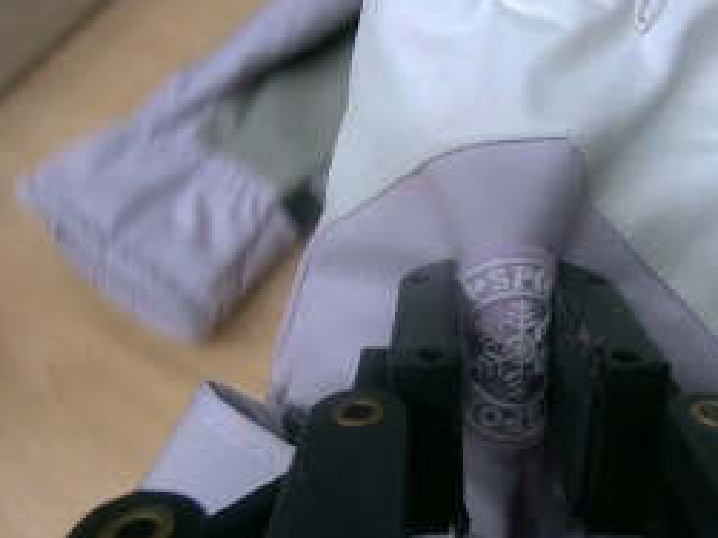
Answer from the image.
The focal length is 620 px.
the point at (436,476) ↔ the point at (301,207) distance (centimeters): 17.7
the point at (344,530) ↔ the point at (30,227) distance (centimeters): 30.5
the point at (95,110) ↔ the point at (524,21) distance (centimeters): 30.5
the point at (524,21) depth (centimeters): 9.5
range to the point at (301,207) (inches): 9.6
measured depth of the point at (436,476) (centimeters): 7.5
